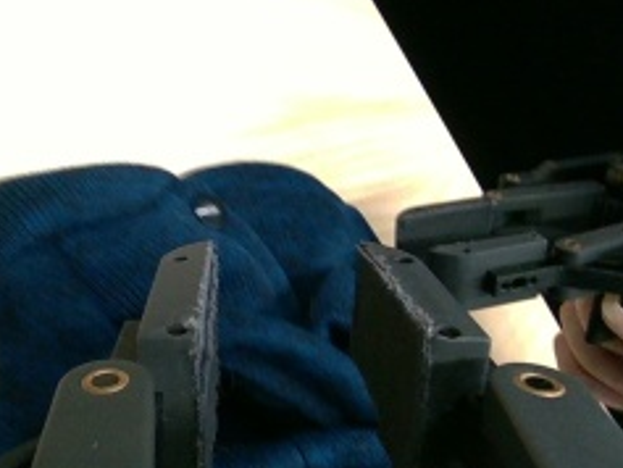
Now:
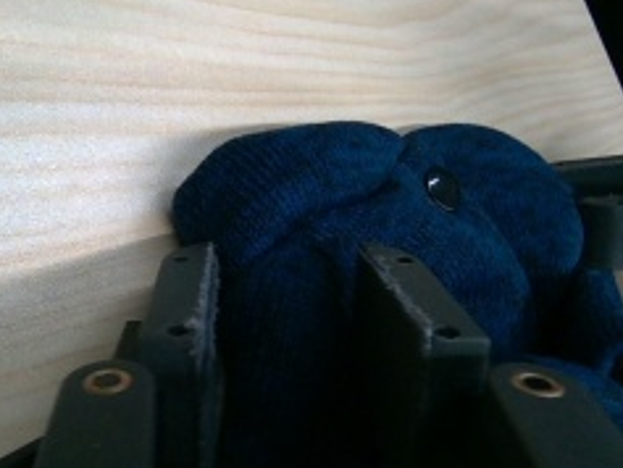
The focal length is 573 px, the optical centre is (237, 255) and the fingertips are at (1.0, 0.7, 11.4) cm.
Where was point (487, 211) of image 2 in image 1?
[253, 231]
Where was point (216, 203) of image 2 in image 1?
out of view
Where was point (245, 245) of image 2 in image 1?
out of view
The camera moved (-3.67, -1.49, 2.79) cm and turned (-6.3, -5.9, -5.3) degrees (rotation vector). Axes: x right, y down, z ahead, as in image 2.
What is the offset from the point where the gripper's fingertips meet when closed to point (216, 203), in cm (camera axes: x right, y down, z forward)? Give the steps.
Match in image 1: out of view, so can't triangulate
Depth: about 9.8 cm
Right of the camera = (x - centre x) * depth / focal length = (216 - 237) * 9.8 / 573 = -0.4 cm
Down from the camera = (y - centre y) * depth / focal length = (203 - 255) * 9.8 / 573 = -0.9 cm
Offset = (right, down, depth) - fingertips = (-0.4, -0.9, 9.8) - (1.0, 0.7, 11.4) = (-1.4, -1.6, -1.6) cm
Between the fingers? no
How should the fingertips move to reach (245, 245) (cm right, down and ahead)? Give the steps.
Match in image 1: out of view, so can't triangulate
Depth: about 9.6 cm
Right of the camera = (x - centre x) * depth / focal length = (245 - 237) * 9.6 / 573 = 0.1 cm
Down from the camera = (y - centre y) * depth / focal length = (245 - 255) * 9.6 / 573 = -0.2 cm
Offset = (right, down, depth) - fingertips = (0.1, -0.2, 9.6) - (1.0, 0.7, 11.4) = (-0.9, -0.9, -1.8) cm
Between the fingers? maybe
